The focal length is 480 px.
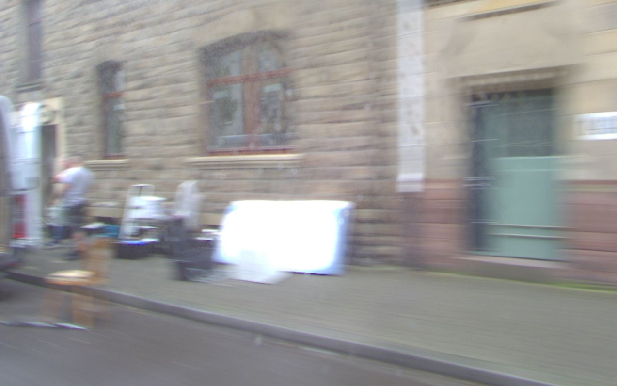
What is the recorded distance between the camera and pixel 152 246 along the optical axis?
27.0ft

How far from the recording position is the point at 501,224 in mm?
6194

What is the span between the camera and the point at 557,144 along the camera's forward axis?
5824 mm

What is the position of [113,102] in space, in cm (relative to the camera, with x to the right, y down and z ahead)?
(-439, -198, 1084)

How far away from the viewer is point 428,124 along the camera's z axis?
637cm

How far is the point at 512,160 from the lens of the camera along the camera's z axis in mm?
6113

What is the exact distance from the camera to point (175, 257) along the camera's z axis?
7910 millimetres

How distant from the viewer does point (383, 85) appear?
670 centimetres

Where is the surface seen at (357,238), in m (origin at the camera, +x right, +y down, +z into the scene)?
(0.70, 0.62, 6.77)

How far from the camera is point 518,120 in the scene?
19.8 feet

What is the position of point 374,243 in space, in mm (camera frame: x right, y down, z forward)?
(933, 672, 6640)

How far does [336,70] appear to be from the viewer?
697 cm

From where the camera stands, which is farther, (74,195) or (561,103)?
(74,195)

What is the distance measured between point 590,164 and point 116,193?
859cm

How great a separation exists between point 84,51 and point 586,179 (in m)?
10.0

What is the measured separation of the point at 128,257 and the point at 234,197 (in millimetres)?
1965

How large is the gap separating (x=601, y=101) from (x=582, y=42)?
692 mm

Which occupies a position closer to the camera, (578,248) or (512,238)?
(578,248)

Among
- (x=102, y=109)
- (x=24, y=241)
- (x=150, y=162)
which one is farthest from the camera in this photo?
(x=102, y=109)

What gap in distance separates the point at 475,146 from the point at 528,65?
1.18m

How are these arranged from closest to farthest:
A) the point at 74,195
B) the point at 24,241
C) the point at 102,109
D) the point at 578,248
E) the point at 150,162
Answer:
the point at 578,248, the point at 24,241, the point at 74,195, the point at 150,162, the point at 102,109

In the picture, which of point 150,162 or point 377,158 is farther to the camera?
point 150,162

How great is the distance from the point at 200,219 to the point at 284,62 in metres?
4.31
